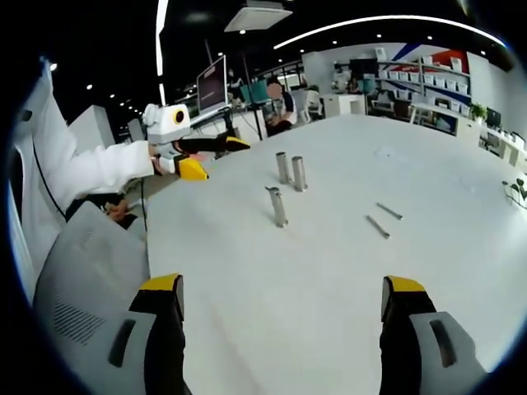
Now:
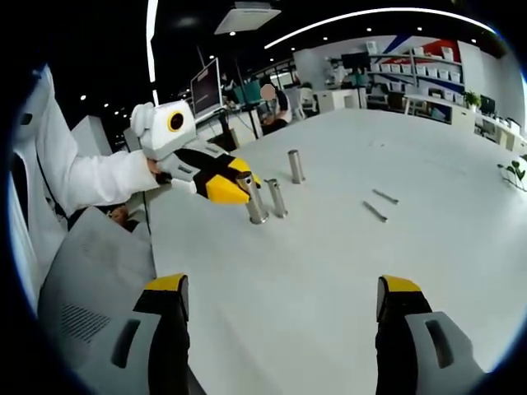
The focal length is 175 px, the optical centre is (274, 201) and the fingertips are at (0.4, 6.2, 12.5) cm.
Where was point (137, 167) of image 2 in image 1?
[140, 155]
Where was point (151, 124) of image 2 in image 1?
[160, 117]
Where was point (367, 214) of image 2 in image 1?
[369, 228]
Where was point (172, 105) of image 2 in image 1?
[176, 105]
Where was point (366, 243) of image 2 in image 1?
[367, 258]
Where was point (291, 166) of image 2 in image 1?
[294, 173]
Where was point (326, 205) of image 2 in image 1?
[328, 215]
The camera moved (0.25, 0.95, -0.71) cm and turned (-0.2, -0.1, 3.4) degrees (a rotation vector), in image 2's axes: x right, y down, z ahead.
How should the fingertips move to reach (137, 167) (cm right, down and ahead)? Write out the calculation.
Match in image 1: (140, 155)
Lens distortion: too large to triangulate
Depth ≈ 21.3 cm
Right of the camera ≈ -21.8 cm
Down from the camera ≈ -5.5 cm
From the fingertips = (right, down, depth) - fingertips = (-21.8, -5.5, 21.3) - (0.4, 6.2, 12.5) = (-22.2, -11.7, 8.8) cm
Between the fingers? no
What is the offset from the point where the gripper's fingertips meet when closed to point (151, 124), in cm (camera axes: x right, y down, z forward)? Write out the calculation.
Match in image 1: (160, 117)
Lens distortion: too large to triangulate
Depth ≈ 15.8 cm
Right of the camera ≈ -14.9 cm
Down from the camera ≈ -9.3 cm
From the fingertips = (right, down, depth) - fingertips = (-14.9, -9.3, 15.8) - (0.4, 6.2, 12.5) = (-15.3, -15.5, 3.3) cm
Between the fingers? no
